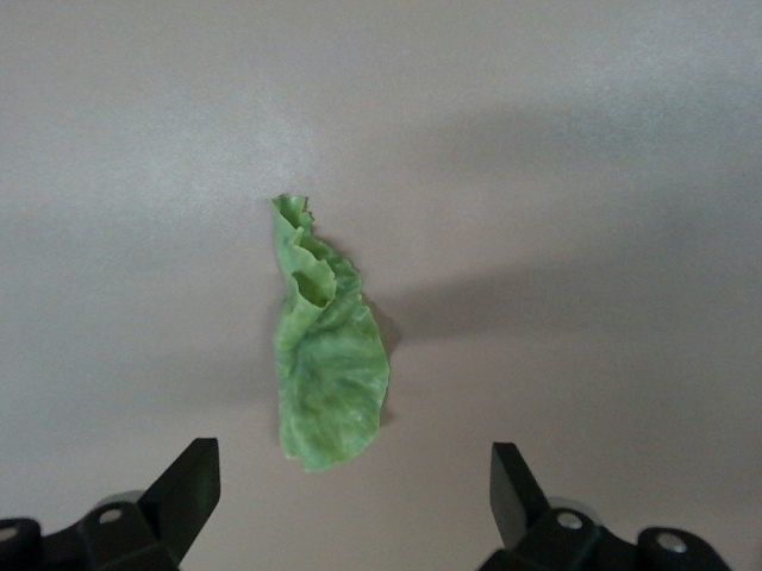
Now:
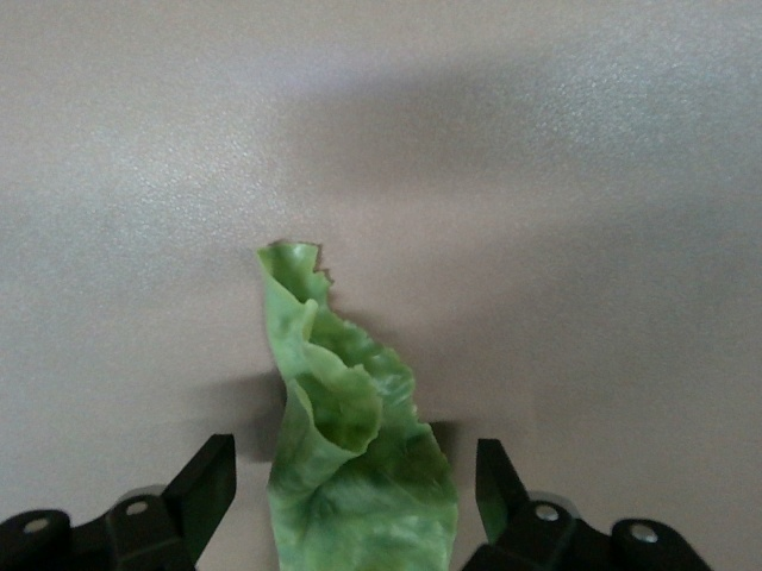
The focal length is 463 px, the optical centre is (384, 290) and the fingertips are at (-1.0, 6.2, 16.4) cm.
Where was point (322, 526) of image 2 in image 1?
[304, 367]
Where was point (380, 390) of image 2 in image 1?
[339, 285]
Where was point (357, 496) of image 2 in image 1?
[326, 351]
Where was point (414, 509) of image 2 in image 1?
[361, 365]
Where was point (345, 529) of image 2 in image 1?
[318, 370]
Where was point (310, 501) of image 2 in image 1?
[296, 348]
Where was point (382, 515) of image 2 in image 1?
[341, 365]
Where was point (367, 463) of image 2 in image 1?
[330, 328]
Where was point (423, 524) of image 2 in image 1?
[366, 375]
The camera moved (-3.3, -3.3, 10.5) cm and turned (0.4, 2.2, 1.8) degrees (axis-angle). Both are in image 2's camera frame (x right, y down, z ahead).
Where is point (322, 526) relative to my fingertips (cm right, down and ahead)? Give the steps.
Same point in image 1: (304, 367)
Lens distortion: small
With the camera's turn undone = (304, 367) rotated by (-0.4, -2.2, -1.8) degrees = (288, 374)
Disparity in y = 374 - 526 = -152 px
Pixels from centre = 374 - 290 = 84 px
Depth = (focal length * move down - pixels from centre * move ahead) / disparity = (463 * (-3.3) - 84 * 10.5) / (-152) = (-1527.9 - 882) / (-152) = -2409.9 / (-152) = 15.9 cm
Right of the camera = (x - centre x) * depth / focal length = (322 - 384) * 15.9 / 463 = -2.1 cm
Down from the camera = (y - centre y) * depth / focal length = (526 - 290) * 15.9 / 463 = 8.1 cm
Offset = (right, down, depth) - fingertips = (-2.1, 8.1, 15.9) - (-1.0, 6.2, 16.4) = (-1.1, 1.9, -0.5) cm
Is that point where the fingertips would close? no
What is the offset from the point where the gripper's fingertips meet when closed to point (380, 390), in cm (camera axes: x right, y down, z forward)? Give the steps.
Same point in image 1: (339, 285)
Lens distortion: small
With the camera's turn undone = (339, 285) rotated by (-0.4, -2.2, -1.8) degrees = (321, 290)
Disparity in y = 290 - 390 = -100 px
Pixels from centre = 290 - 290 = 0 px
Depth = (focal length * move down - pixels from centre * move ahead) / disparity = (463 * (-3.3) - 0 * 10.5) / (-100) = (-1527.9 - 0) / (-100) = -1527.9 / (-100) = 15.3 cm
Right of the camera = (x - centre x) * depth / focal length = (380 - 384) * 15.3 / 463 = -0.1 cm
Down from the camera = (y - centre y) * depth / focal length = (390 - 290) * 15.3 / 463 = 3.3 cm
Offset = (right, down, depth) - fingertips = (-0.1, 3.3, 15.3) - (-1.0, 6.2, 16.4) = (0.9, -2.9, -1.1) cm
Is that point where the fingertips would close? no
